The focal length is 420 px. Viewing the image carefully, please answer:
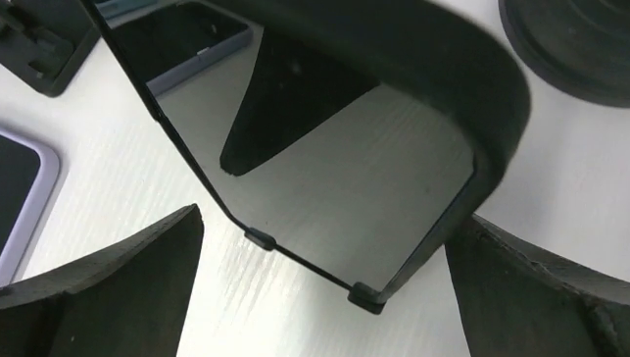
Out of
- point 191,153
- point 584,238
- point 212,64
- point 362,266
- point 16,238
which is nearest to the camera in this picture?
point 212,64

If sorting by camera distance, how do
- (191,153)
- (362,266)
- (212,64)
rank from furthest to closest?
(362,266)
(191,153)
(212,64)

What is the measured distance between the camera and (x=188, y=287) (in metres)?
0.136

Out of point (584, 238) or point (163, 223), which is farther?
point (584, 238)

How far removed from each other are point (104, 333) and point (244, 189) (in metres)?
0.054

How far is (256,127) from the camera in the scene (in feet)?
0.265

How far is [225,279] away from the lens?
0.214 metres

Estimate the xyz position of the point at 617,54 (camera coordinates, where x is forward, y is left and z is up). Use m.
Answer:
(0.174, -0.129, 0.053)

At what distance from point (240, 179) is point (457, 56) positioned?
3.26 inches

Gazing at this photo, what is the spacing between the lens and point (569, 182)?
183mm

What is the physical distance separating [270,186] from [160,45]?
5.0 centimetres

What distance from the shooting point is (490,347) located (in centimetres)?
10.6

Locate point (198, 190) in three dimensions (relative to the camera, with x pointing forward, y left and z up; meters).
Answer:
(0.226, 0.061, -0.006)

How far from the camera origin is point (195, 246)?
0.142 m

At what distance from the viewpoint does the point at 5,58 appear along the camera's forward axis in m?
0.266

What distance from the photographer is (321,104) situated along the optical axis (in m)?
0.061

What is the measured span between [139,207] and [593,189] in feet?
0.731

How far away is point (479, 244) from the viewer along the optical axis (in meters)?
0.112

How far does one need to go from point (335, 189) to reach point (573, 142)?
0.485 ft

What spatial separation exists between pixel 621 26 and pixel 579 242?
93 mm

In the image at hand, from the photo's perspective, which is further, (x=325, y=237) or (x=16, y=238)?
(x=16, y=238)

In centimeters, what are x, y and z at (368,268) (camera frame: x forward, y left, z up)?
(13.7, -1.7, -2.9)

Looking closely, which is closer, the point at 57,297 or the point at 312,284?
the point at 57,297
